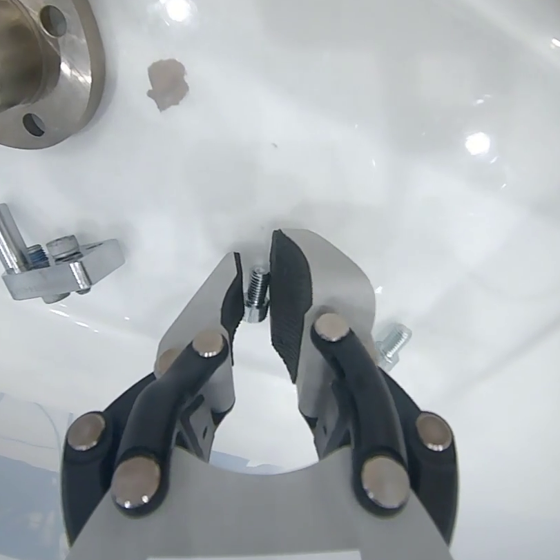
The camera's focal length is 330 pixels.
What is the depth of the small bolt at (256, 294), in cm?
13.7
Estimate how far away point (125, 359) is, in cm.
18.1
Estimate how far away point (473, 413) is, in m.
0.192
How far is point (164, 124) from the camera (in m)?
0.105
